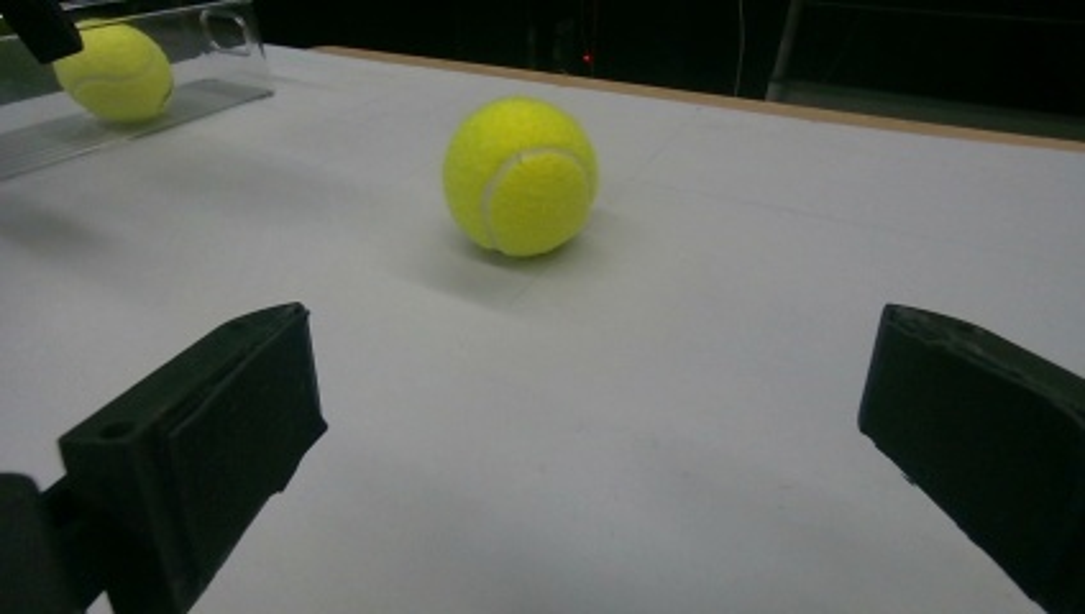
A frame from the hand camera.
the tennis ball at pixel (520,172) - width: 6.3 cm
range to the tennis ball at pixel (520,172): 21.1 cm
